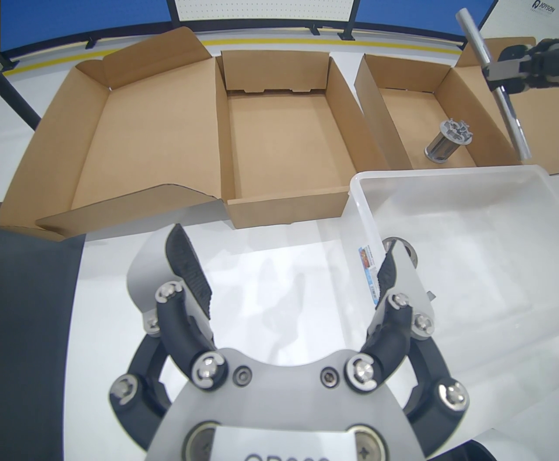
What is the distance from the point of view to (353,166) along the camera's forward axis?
34.2cm

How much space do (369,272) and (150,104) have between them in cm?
38.7

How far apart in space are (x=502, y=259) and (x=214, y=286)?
0.426 meters

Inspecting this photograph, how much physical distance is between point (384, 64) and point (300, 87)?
187mm

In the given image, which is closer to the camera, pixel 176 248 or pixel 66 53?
pixel 176 248

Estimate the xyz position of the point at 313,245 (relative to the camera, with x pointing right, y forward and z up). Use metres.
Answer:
(0.052, 0.282, -0.016)

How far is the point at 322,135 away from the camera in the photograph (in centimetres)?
36.8

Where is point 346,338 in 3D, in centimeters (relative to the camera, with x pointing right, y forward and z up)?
(8.2, 23.7, -12.1)

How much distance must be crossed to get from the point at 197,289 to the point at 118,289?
213 millimetres

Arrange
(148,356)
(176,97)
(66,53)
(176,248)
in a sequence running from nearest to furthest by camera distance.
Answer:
(148,356) → (176,248) → (176,97) → (66,53)

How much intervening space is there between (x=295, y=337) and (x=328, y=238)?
132mm

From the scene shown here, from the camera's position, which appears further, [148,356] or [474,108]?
[474,108]

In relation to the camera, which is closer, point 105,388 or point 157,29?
point 105,388

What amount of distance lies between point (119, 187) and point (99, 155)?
0.083 m

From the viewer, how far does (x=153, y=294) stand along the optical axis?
0.088 metres

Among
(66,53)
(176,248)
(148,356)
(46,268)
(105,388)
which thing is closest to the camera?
(148,356)

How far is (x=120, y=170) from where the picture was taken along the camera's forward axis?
267 mm

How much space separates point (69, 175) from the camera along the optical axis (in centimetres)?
26.2

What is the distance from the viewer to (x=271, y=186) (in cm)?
31.5

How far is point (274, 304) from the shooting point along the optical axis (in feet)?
0.817

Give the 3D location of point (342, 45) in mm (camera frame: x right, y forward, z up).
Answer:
(503, 1485, 1404)

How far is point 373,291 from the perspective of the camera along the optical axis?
8.20 inches

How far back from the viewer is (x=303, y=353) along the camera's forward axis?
229 millimetres
